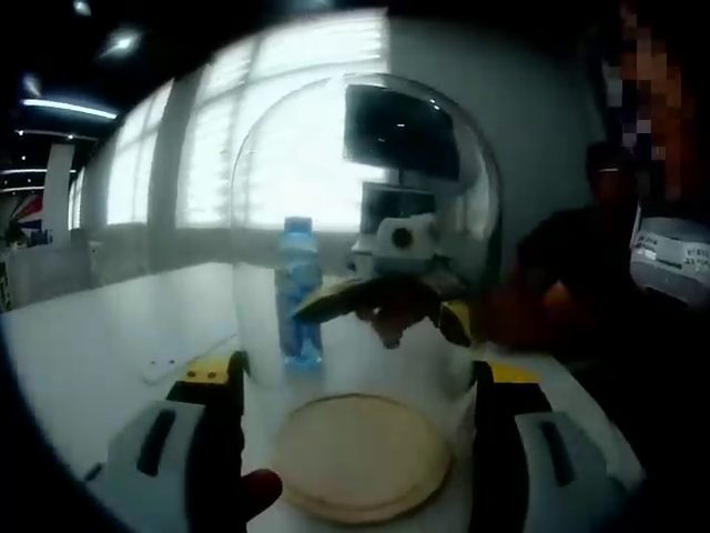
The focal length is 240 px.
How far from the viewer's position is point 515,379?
0.075m

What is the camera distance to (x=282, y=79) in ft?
4.384

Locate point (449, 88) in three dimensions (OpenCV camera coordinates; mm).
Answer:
(563, -1093, 1118)

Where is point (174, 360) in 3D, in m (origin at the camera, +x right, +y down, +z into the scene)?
(-0.300, 0.161, 0.261)

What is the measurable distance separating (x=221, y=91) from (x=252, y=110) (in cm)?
55.4

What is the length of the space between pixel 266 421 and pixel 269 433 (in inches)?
0.81

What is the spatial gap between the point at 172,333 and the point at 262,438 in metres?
0.330

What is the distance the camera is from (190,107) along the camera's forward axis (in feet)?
4.822

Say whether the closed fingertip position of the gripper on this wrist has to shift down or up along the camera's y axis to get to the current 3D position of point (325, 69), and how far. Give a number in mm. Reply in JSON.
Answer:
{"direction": "up", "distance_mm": 1447}

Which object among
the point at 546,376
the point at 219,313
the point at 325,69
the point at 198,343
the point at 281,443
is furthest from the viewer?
the point at 325,69

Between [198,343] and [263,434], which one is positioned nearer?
[263,434]

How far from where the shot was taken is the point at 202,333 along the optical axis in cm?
37.0

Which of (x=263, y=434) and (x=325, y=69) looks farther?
(x=325, y=69)

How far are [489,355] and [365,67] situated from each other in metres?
1.777

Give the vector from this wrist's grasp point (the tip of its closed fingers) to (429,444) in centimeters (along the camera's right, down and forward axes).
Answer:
(6.7, 12.4, 3.9)

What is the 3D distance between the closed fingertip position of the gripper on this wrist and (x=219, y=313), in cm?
50.0

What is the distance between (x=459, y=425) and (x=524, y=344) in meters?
0.264

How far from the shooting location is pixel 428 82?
3.772 feet

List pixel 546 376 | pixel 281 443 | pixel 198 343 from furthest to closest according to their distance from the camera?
pixel 198 343
pixel 546 376
pixel 281 443

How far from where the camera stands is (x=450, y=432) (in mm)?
189

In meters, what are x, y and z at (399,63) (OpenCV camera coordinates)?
(0.266, -1.350, 1.178)

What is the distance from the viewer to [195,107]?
1464mm

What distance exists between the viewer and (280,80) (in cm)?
134.0

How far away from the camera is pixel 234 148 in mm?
1456

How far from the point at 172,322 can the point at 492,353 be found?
65.6 cm

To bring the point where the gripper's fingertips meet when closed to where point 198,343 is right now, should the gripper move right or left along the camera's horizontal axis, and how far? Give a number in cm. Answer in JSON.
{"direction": "left", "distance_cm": 29.5}

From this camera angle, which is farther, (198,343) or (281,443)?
(198,343)
